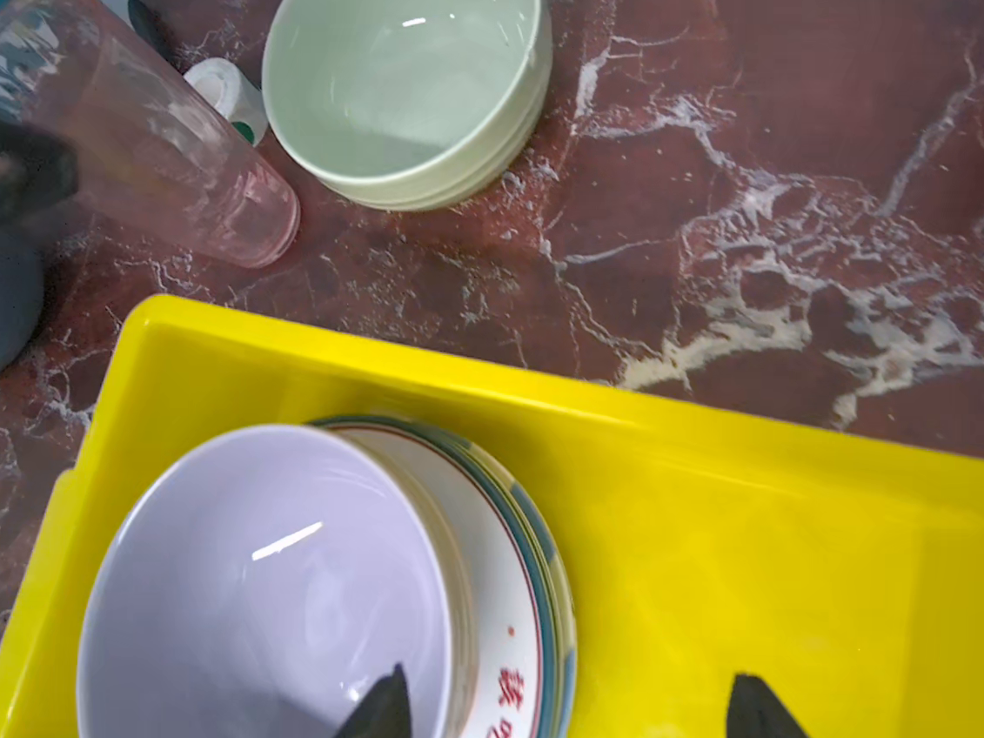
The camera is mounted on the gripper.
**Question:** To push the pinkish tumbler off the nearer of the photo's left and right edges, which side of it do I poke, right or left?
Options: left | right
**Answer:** right

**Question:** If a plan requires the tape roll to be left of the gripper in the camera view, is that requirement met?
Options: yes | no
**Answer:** yes

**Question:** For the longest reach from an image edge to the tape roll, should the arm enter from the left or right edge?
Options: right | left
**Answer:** right

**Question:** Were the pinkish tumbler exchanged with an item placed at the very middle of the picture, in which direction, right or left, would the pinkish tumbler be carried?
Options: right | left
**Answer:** right

